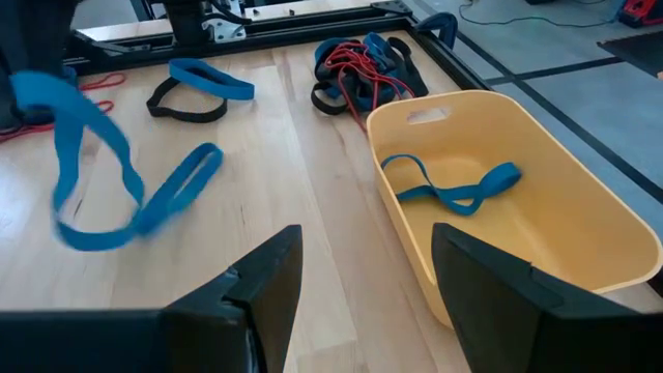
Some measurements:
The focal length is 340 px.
> What forward distance along the approach axis separates the fingertips from the yellow basket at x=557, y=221? I need it in mm.
155
> I need to center on the yellow basket. Shift left or right?
right
